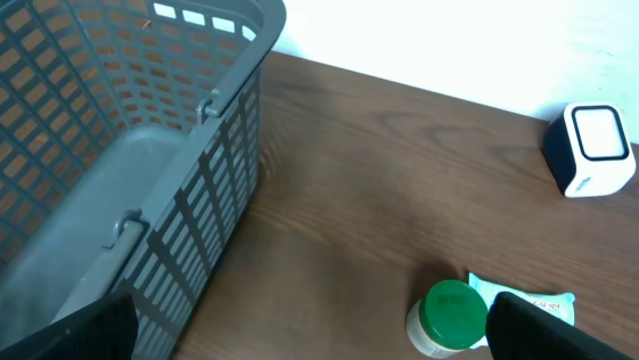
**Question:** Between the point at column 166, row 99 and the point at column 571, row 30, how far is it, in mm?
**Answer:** 569 millimetres

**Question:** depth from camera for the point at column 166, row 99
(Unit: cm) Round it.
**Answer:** 50 centimetres

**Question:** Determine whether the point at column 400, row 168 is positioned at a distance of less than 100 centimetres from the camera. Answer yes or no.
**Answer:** yes

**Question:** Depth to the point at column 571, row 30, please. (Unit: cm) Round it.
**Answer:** 52 centimetres

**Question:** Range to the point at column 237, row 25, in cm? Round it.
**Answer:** 36 centimetres

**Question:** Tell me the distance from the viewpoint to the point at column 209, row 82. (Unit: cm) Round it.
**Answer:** 44 centimetres

